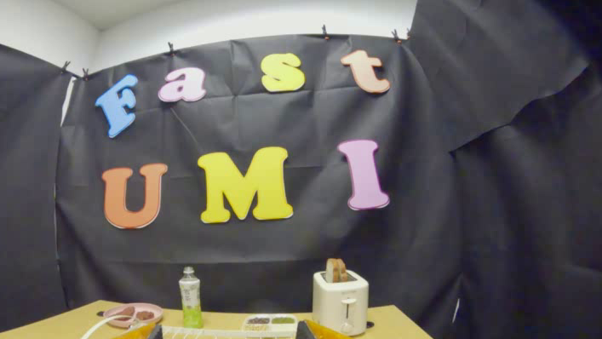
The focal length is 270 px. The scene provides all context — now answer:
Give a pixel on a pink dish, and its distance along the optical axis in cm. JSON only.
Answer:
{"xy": [132, 311], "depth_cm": 63.8}

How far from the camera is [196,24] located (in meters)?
1.410

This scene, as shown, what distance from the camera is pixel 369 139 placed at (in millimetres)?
1136

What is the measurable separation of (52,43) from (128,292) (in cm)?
168.9

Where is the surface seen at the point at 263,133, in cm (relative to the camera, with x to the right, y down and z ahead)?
(-14.6, -17.1, 111.0)

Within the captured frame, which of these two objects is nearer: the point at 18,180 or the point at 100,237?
the point at 18,180

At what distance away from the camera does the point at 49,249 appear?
0.696 metres

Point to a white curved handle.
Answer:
[92, 330]

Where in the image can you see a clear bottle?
(190, 298)

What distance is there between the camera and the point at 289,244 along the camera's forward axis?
3.164 ft

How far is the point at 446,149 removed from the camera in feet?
3.703

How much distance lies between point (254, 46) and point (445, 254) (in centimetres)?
139.5

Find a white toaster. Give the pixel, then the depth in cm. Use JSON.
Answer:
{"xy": [341, 301], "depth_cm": 57.5}

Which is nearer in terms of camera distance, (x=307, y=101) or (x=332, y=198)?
(x=332, y=198)

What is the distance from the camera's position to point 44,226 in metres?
0.702

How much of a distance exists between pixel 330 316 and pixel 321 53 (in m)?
1.322

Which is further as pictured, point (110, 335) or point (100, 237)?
point (100, 237)

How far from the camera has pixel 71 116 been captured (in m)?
0.938

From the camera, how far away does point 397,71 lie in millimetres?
1277

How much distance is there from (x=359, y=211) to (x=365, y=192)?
91mm

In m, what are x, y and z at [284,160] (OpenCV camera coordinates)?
(-0.062, -0.041, 1.084)
